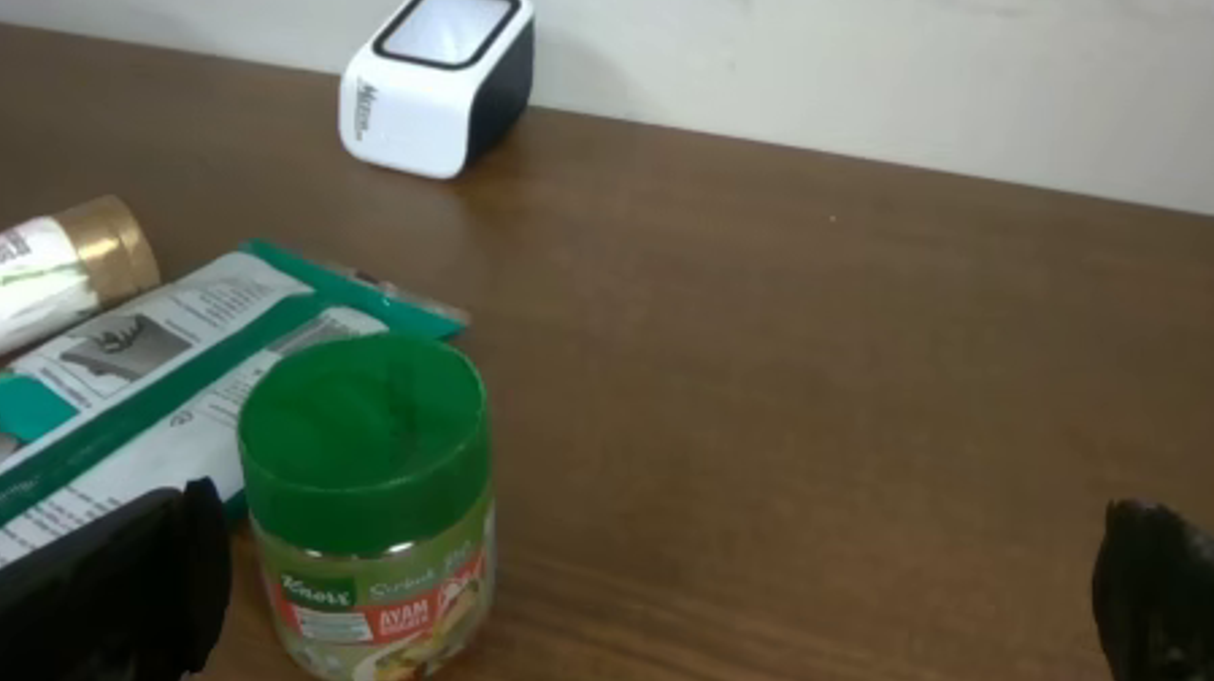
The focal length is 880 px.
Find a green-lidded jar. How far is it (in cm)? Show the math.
Pixel: (363, 414)
Endpoints: (254, 529), (490, 495)
Size in pixels = √((490 − 254)² + (529 − 495)²) = 238 px
Real size ≈ 6.1 cm
Distance = focal length × real size ÷ size in pixels = 880 × 6.1 ÷ 238 = 22.6 cm
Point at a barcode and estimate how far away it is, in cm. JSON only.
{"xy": [4, 249], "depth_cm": 36.0}
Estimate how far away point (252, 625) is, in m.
0.269
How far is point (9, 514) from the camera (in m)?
0.283
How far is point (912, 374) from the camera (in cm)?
40.5
